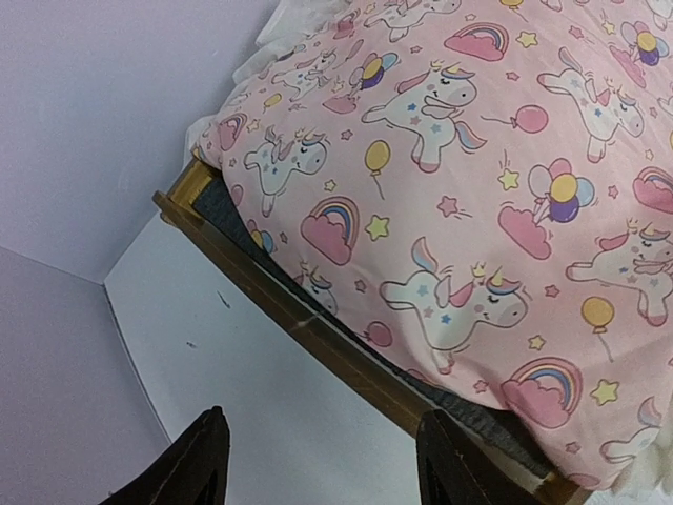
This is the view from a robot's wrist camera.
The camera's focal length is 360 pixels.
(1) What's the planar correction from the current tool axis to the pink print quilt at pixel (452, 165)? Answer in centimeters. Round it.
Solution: right 6 cm, up 6 cm
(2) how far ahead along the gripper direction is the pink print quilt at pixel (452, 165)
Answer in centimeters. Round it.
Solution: 9 cm
